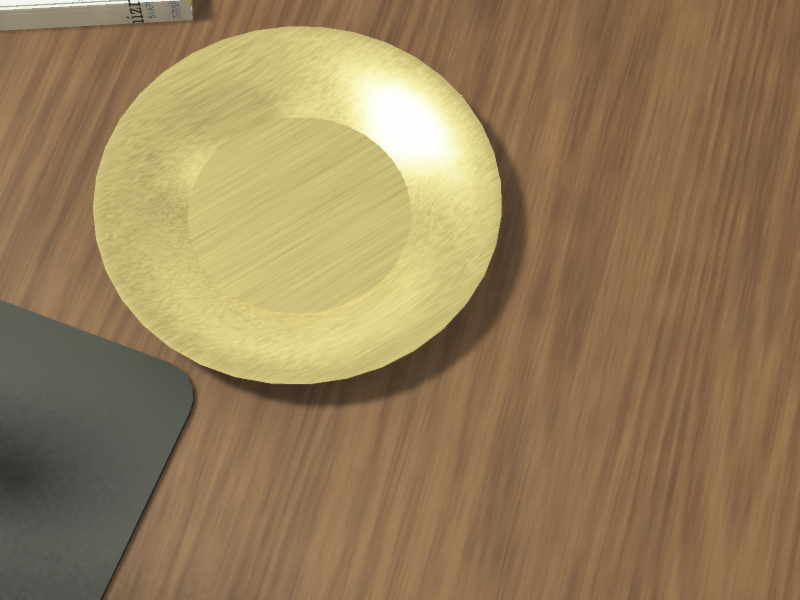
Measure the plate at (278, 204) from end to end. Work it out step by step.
Real span ≈ 14.2 cm
Opposite edges: (93, 204), (500, 204)
Span in pixels = 500 − 93 = 407 px
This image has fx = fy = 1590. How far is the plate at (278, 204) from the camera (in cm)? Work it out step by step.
Depth = focal length × real span / span in pixels = 1590 × 14.2 / 407 = 55.5 cm
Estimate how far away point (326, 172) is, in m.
0.576
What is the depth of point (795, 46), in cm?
60.8
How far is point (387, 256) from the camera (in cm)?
56.2
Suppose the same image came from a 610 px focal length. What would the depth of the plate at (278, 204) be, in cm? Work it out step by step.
Depth = focal length × real span / span in pixels = 610 × 14.2 / 407 = 21.3 cm
